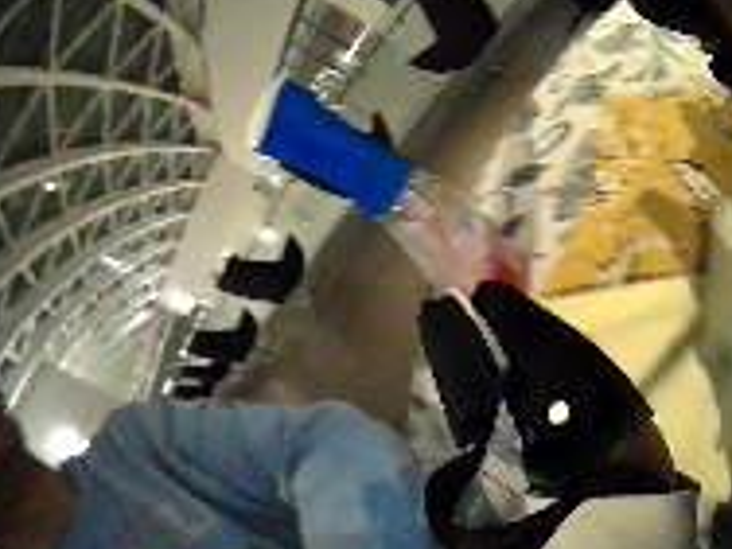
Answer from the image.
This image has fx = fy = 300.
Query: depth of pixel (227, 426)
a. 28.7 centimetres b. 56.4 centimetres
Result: a.
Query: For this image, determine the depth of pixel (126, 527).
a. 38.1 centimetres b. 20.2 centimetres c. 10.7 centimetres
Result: b.
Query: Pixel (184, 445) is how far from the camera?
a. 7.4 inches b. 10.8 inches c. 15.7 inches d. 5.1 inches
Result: b.
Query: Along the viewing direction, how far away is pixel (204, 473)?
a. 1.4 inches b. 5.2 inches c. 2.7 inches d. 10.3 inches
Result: d.
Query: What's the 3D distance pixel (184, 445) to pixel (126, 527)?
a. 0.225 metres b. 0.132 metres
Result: b.
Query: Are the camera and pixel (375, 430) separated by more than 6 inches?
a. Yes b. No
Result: a.
